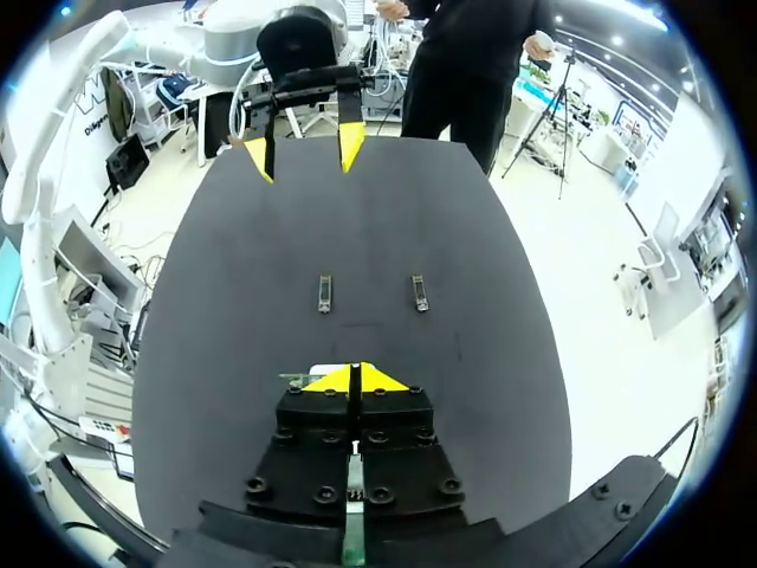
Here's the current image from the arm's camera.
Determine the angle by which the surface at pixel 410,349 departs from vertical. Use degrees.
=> 90°.
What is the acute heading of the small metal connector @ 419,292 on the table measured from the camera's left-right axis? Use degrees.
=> 83°.
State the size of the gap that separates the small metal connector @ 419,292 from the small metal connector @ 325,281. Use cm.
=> 11.0 centimeters.
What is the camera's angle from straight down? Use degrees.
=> 29°.
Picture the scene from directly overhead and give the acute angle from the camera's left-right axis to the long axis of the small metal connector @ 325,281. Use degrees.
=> 89°.
